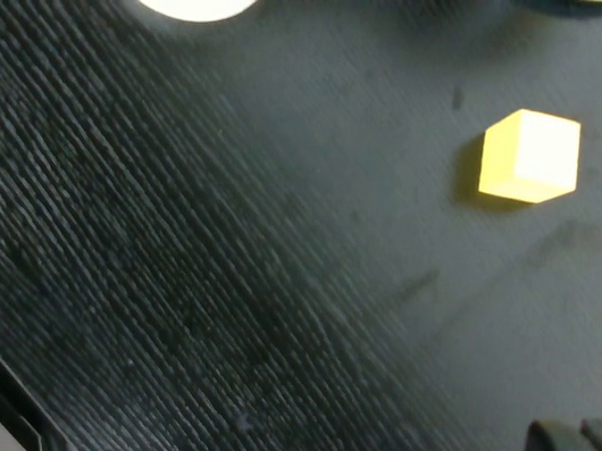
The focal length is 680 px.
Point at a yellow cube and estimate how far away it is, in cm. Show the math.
Pixel: (532, 147)
Endpoints: (525, 202), (536, 111)
Size in the image = √((536 - 525)² + (202 - 111)²) = 92 px
Physical size ≈ 4.7 cm
Distance from the camera = focal length · physical size / size in the image = 680 · 4.7 / 92 = 34.7 cm
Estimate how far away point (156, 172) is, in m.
0.321
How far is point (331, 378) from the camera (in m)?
0.337
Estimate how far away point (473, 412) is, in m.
0.356
